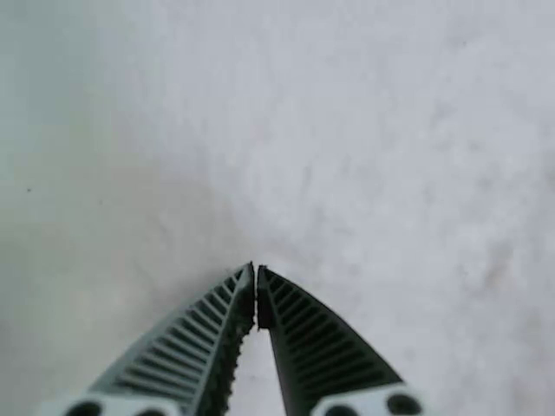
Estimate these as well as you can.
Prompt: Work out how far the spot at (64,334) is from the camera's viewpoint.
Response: 133 mm

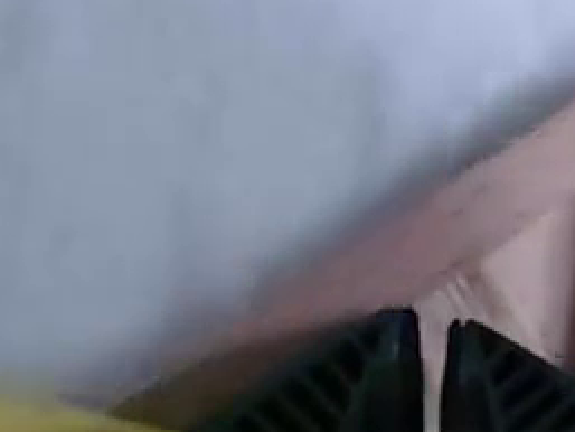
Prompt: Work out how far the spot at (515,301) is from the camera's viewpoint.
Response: 123 mm

